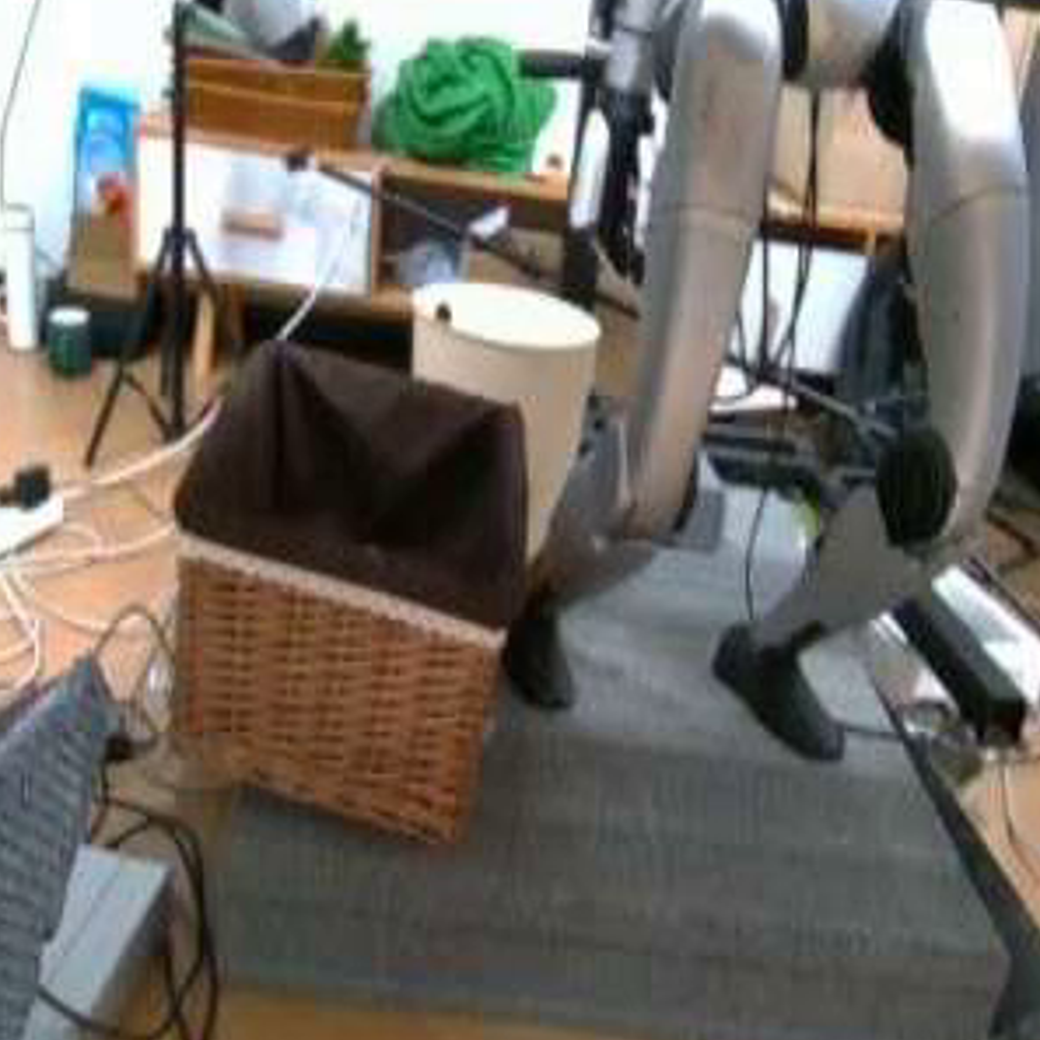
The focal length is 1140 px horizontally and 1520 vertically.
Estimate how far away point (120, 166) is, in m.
2.345
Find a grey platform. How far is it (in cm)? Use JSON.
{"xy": [660, 877], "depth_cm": 111.4}
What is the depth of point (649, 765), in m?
1.258
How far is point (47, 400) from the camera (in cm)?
221.4
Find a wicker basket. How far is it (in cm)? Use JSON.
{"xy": [323, 691], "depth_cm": 105.4}
